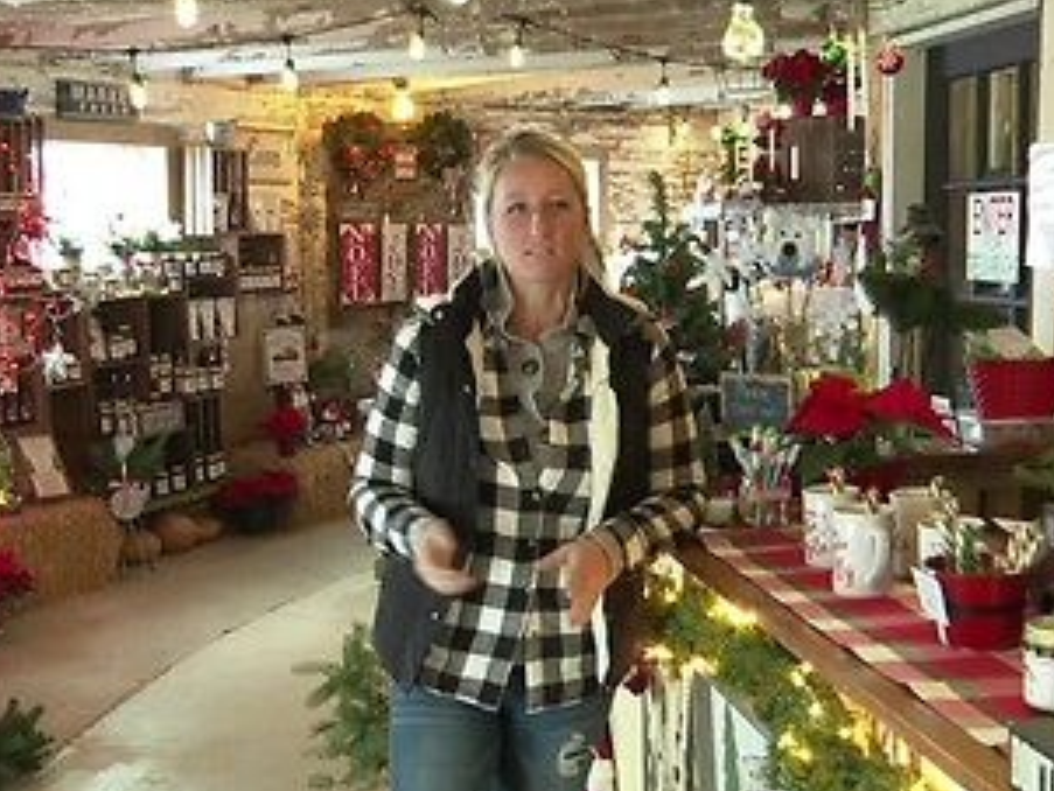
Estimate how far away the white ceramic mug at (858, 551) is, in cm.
204.5
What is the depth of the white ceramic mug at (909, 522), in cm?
209.0
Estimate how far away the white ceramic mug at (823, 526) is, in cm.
219.9
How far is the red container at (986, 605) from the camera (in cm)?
175.8
